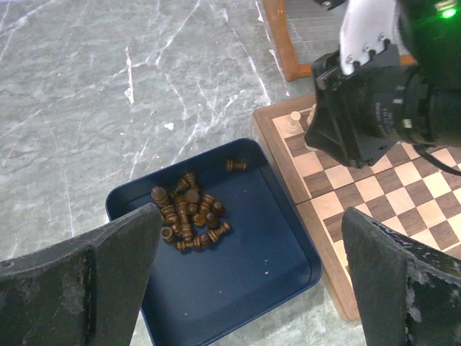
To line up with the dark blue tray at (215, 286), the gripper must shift left.
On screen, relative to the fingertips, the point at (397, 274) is lower.
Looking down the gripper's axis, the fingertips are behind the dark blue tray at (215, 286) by 1.8 inches.
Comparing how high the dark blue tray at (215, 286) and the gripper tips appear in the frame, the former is lower.
